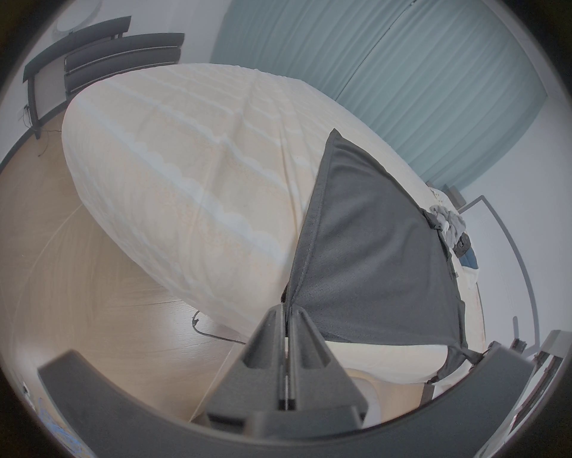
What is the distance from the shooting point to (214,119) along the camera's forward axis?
0.179 meters

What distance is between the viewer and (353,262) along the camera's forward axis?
162 mm

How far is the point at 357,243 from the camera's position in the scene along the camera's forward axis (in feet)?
0.593

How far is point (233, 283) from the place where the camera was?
4.54 inches

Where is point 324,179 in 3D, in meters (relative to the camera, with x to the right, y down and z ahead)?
(0.056, -0.071, 0.213)

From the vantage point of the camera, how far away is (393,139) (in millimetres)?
1213

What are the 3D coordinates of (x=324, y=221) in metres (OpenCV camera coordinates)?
(0.045, -0.008, 0.170)

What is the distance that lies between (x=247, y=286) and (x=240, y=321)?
47mm

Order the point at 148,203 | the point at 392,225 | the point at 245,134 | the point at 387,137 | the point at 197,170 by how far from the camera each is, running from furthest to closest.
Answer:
1. the point at 387,137
2. the point at 392,225
3. the point at 245,134
4. the point at 197,170
5. the point at 148,203

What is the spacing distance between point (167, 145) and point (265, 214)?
0.130 m

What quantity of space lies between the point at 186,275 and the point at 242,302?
55 millimetres

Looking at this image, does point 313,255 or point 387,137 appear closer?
point 313,255

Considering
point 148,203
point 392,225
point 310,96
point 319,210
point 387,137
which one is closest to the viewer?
point 148,203

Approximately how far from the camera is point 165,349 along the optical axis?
0.982 ft

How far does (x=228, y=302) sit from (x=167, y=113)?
24.6 centimetres

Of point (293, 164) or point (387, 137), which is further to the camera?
point (387, 137)

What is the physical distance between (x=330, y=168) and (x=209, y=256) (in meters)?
0.220

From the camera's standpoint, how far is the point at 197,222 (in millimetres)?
114

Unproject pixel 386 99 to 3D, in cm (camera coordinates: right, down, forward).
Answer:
(93.4, -118.8, 99.8)

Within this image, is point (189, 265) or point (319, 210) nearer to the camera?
point (189, 265)

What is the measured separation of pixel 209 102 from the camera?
198 millimetres

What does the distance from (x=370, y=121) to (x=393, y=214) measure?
1.505 meters

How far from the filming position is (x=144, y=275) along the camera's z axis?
0.367 meters
